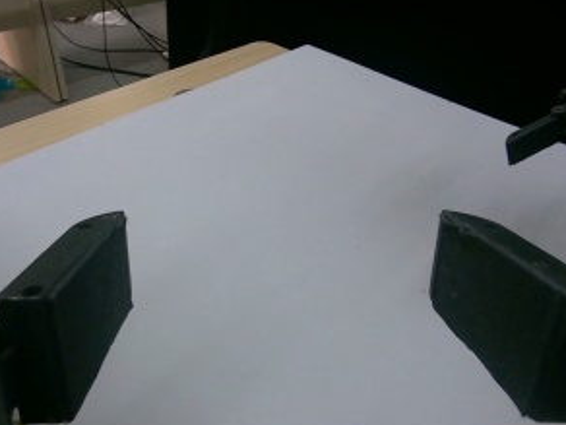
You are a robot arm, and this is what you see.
0.11 m: is the spot at (37, 274) farther than that from the camera? Write 1 for yes and 0 for no. 0
distance from camera to the spot at (20, 39) (m)? 1.573 m.
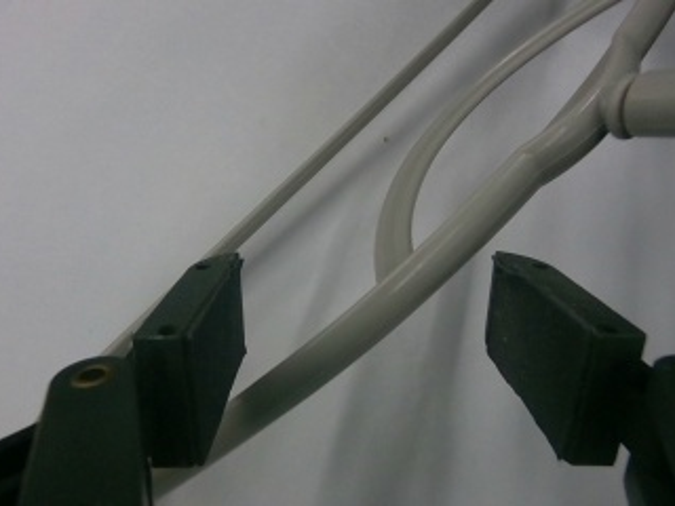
0.04 m: is the spot at (530, 296) farther than that from the camera? Write 1 for yes and 0 for no. 1
distance from camera to the spot at (538, 83) (m)? 0.213 m.
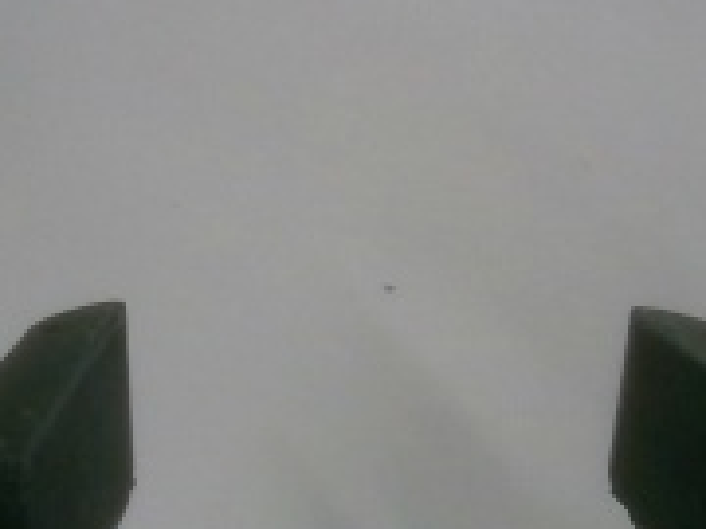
0.4 m: is the spot at (272, 382) farther than that from the camera? Write 1 for yes and 0 for no. 0
distance from camera to the spot at (241, 127) (m)? 0.241 m.
